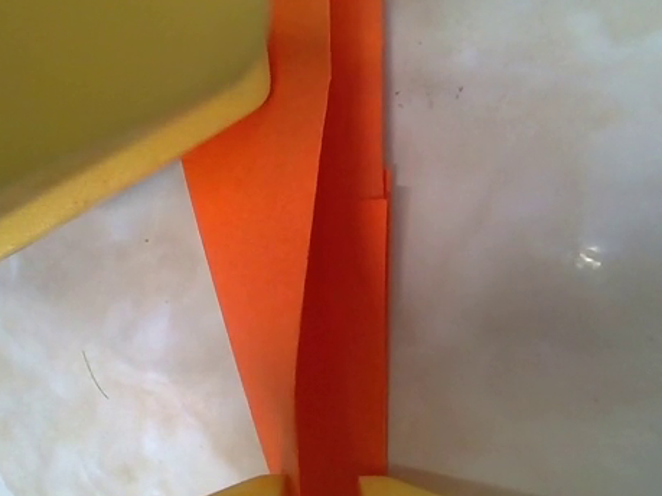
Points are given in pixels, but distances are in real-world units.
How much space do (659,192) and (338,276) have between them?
48mm

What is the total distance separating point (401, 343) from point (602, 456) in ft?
0.108

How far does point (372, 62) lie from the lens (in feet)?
0.309

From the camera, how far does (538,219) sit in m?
0.082

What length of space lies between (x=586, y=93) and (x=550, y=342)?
1.37 inches

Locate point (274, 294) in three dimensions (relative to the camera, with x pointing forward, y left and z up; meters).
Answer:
(0.102, 0.010, -0.009)

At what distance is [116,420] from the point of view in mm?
126

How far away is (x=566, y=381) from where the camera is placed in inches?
3.10

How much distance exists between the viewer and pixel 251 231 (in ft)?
0.341

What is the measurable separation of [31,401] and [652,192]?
0.146m

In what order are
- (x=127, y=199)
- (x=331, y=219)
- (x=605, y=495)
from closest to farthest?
1. (x=605, y=495)
2. (x=331, y=219)
3. (x=127, y=199)

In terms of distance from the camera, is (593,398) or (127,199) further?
(127,199)

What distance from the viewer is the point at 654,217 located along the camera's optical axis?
0.245 feet

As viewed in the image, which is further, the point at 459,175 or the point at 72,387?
the point at 72,387

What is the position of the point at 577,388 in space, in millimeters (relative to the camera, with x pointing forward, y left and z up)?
(78, -34, -20)

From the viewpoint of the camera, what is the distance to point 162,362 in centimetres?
11.9

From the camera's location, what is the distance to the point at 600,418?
0.076 meters

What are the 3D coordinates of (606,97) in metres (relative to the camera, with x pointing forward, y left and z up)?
(0.078, -0.037, 0.020)

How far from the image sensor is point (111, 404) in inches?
5.00

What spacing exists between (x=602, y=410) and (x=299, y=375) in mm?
48

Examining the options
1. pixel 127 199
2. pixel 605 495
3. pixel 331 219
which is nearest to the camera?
pixel 605 495

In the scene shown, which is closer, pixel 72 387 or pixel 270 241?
pixel 270 241
